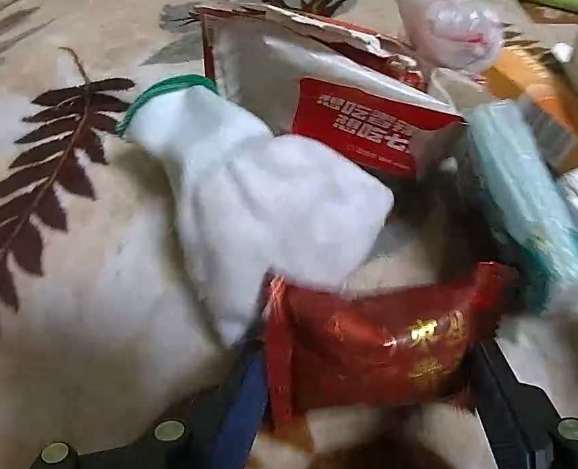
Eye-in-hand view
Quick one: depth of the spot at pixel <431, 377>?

10.2 centimeters.

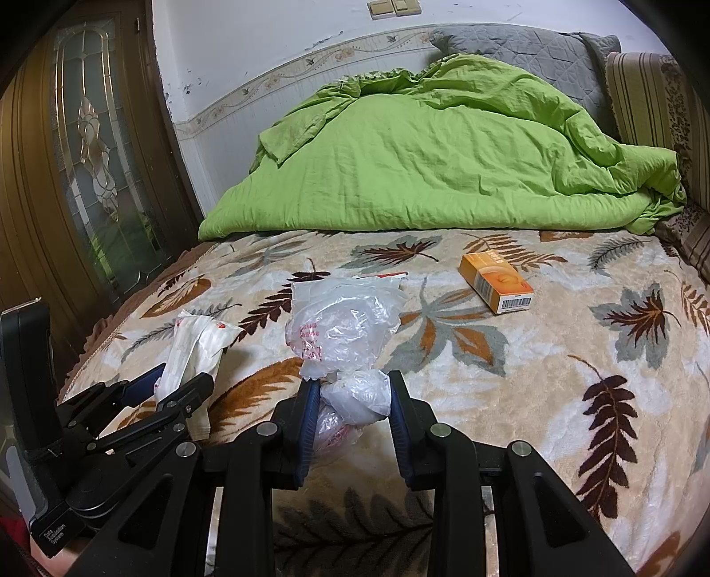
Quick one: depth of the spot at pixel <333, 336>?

10.2 centimeters.

